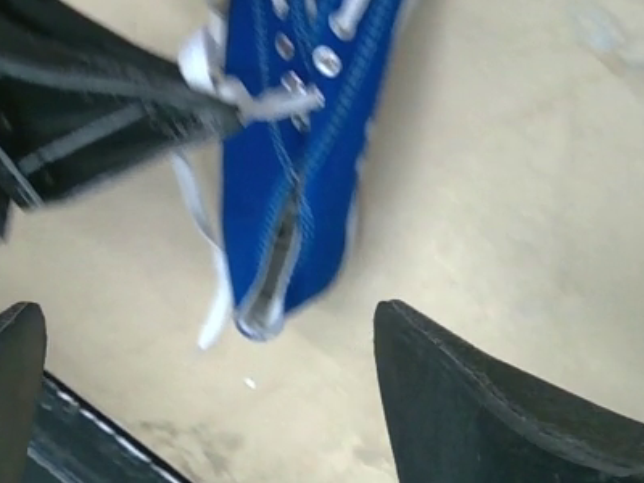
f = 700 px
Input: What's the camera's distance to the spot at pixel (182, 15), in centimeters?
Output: 36.0cm
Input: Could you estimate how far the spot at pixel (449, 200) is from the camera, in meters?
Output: 0.357m
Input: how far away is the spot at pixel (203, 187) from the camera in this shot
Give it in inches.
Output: 15.4in
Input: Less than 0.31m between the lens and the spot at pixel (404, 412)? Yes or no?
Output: yes
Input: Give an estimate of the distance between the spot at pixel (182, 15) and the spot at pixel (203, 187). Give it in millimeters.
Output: 94mm
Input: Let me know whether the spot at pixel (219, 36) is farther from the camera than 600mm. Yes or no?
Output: no
